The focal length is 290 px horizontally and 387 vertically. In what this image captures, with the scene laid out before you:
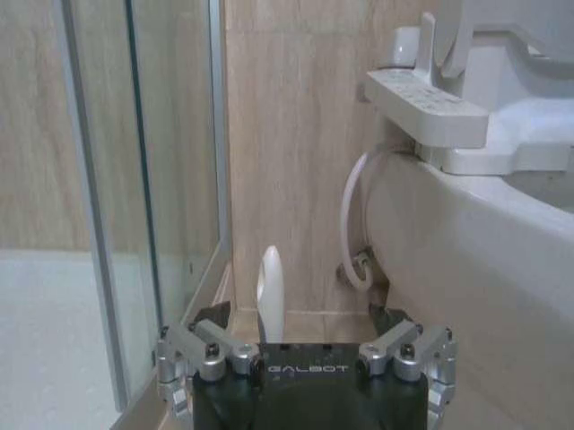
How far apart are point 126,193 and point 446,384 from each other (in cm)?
38.8

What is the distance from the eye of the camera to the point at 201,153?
0.707 meters

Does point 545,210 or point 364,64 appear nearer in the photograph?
point 545,210

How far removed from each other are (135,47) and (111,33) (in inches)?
1.68

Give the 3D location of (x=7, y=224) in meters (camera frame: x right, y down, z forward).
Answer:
(-0.816, 0.015, 0.833)

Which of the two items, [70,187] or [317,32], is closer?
[317,32]

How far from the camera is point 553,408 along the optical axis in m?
0.270

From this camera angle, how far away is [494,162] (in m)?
0.394

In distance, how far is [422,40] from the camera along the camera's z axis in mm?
507

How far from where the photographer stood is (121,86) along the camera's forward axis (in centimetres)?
35.7

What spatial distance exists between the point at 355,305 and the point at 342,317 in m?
0.050

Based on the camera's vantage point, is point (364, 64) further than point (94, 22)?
Yes

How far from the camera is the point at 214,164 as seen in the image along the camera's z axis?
0.763 metres

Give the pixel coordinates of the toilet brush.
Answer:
[270,285]

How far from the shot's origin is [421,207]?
441 mm

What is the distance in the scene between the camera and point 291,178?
795 millimetres

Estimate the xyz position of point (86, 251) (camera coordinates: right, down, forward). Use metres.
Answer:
(-0.601, 0.074, 0.848)

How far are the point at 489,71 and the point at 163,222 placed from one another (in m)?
0.548
